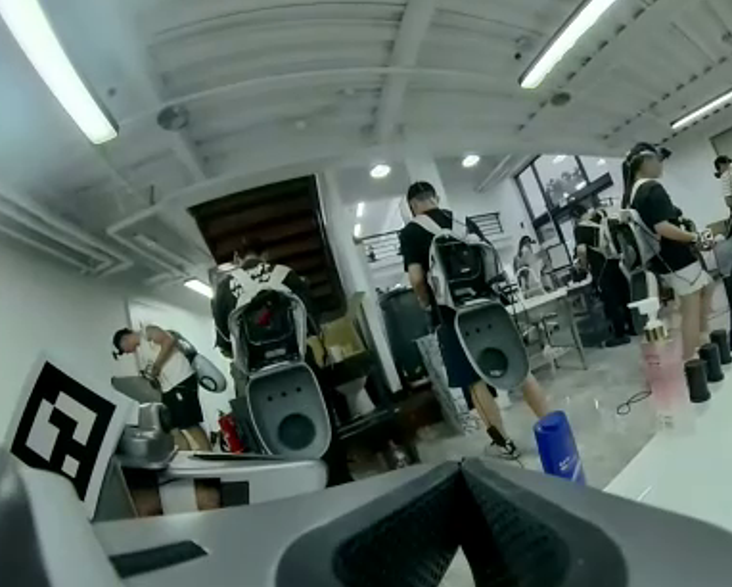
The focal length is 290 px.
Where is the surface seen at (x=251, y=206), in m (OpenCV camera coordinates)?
(-1.202, -0.892, 3.070)

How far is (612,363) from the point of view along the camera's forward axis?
69.98 inches

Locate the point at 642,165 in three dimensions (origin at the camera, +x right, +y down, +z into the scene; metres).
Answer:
(1.559, -0.831, 1.138)

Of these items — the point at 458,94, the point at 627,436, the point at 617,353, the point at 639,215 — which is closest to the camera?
the point at 627,436

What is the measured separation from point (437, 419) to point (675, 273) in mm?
2127

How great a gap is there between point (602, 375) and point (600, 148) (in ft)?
12.004

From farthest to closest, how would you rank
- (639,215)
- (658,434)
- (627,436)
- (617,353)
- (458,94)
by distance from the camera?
(458,94)
(617,353)
(639,215)
(627,436)
(658,434)

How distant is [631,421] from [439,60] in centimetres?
286.1

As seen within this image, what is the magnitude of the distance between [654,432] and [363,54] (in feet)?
9.684

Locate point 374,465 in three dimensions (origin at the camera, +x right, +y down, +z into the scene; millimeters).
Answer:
(4, 1261, 1982)

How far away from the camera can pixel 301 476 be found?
17.2 cm

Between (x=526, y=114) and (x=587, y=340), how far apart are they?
2697mm

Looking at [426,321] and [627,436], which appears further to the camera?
[426,321]

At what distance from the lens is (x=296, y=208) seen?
3143 millimetres

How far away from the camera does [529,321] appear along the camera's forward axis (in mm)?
2302

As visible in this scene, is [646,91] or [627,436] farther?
[646,91]

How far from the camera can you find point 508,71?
6.763 ft

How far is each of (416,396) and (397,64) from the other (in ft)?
8.620

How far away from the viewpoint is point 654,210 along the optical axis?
104.0 cm

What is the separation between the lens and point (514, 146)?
2.972 m

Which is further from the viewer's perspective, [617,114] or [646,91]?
[617,114]

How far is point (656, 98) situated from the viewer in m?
2.123

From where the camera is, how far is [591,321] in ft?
7.935
